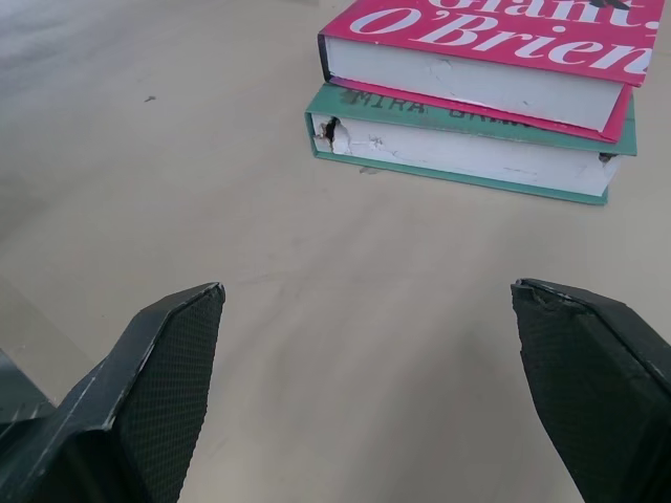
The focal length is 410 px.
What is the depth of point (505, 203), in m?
0.21
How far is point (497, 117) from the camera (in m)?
0.21
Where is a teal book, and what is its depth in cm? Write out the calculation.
Location: (360, 128)
Edge pixels: (309, 136), (635, 152)
Span in pixels = √((635 - 309)² + (152 - 136)²) = 326 px
True span ≈ 16.7 cm
Depth = focal length · true span / span in pixels = 410 · 16.7 / 326 = 21.0 cm
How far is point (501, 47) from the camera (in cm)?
19.8
